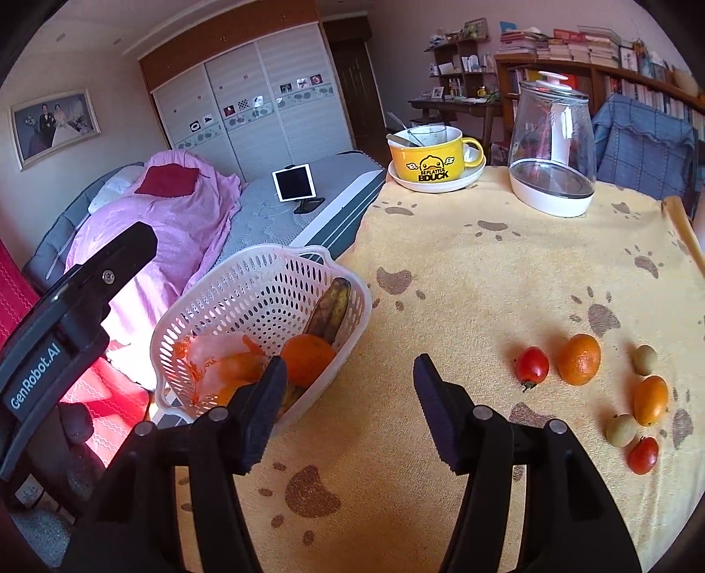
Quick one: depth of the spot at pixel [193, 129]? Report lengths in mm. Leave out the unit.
2679
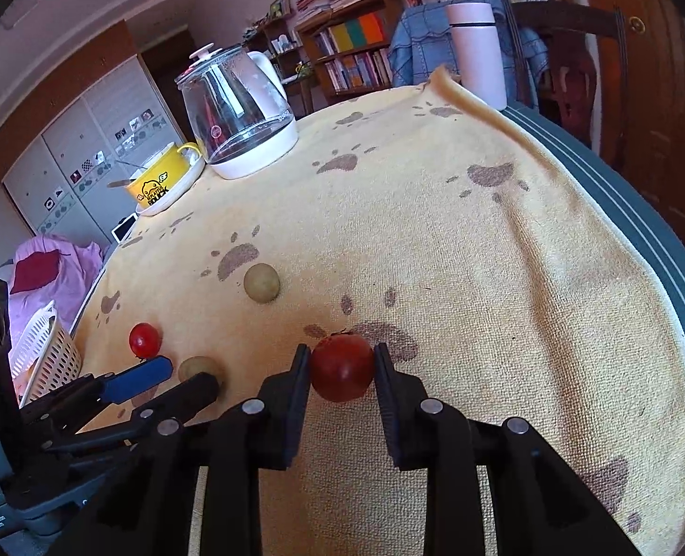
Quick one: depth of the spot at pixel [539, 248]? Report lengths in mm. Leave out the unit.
145
